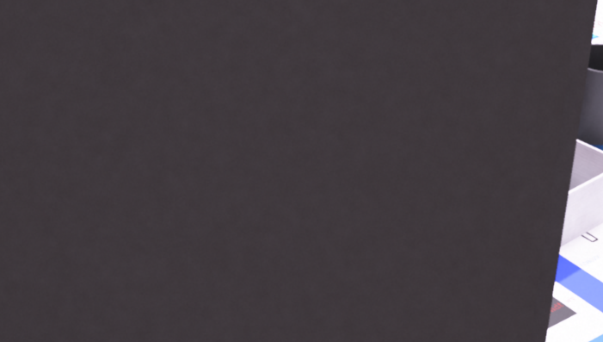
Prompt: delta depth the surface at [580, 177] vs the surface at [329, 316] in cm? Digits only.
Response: 47

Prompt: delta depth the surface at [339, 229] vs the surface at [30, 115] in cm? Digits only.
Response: 6

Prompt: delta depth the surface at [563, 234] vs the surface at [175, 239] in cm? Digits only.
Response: 44

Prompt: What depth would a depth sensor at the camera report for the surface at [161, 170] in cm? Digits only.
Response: 39

